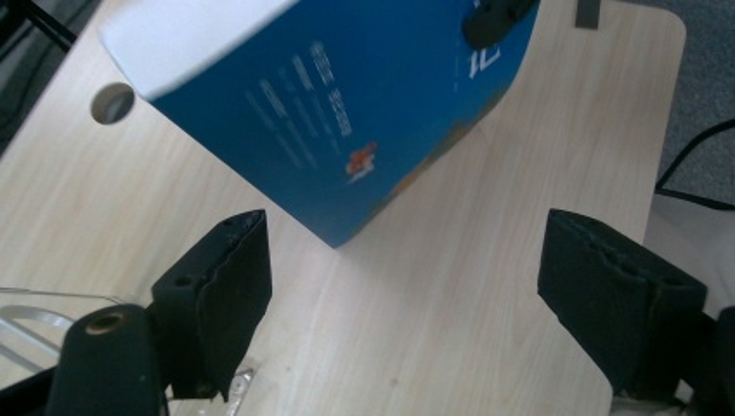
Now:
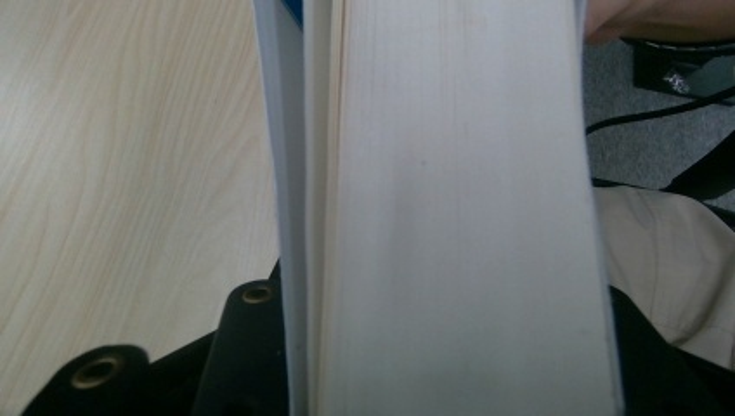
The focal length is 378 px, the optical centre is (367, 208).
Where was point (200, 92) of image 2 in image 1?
hidden
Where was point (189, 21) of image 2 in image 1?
hidden
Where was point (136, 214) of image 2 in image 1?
hidden
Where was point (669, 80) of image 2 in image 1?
out of view
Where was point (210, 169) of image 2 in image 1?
hidden
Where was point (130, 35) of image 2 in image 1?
hidden
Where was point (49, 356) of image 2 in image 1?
hidden
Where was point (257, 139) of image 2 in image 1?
hidden
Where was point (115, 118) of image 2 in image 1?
hidden
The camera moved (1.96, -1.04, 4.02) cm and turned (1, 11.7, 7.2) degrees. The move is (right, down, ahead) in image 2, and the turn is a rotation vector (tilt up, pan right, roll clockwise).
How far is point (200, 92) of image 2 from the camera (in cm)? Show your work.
Same point in image 1: hidden, so can't triangulate
Depth ≈ 31.9 cm
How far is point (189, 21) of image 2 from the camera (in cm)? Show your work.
Same point in image 1: hidden, so can't triangulate
Depth ≈ 33.8 cm
